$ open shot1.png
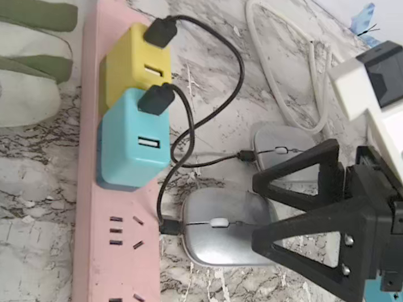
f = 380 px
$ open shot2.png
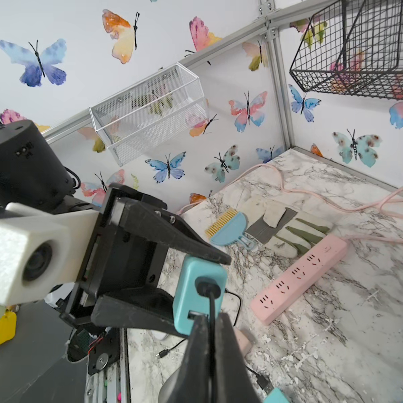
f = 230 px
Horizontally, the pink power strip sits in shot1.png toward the left.
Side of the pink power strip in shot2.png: right.
